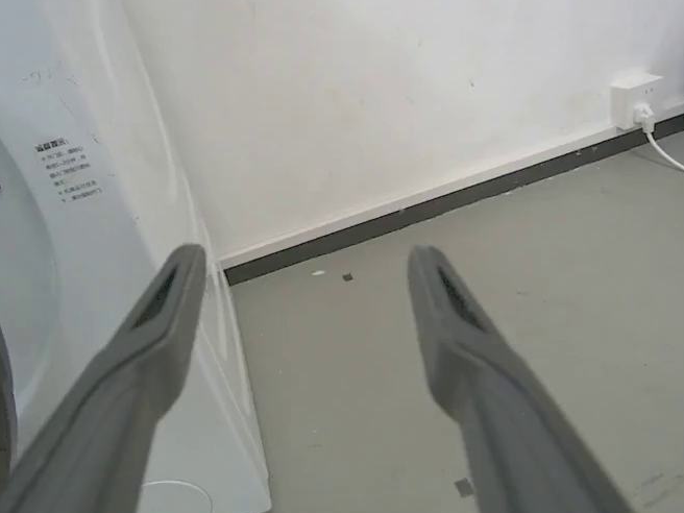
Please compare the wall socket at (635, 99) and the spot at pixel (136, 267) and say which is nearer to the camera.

The spot at pixel (136, 267)

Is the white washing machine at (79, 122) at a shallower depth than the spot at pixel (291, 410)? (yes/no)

Yes

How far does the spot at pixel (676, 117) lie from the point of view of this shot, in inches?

45.2 in

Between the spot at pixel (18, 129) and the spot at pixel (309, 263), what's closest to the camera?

The spot at pixel (18, 129)

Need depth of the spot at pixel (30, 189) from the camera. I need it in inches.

13.6 in

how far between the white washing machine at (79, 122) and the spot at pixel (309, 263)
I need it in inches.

29.3 in

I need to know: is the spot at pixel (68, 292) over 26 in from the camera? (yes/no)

No

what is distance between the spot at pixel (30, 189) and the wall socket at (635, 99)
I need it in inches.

43.9 in

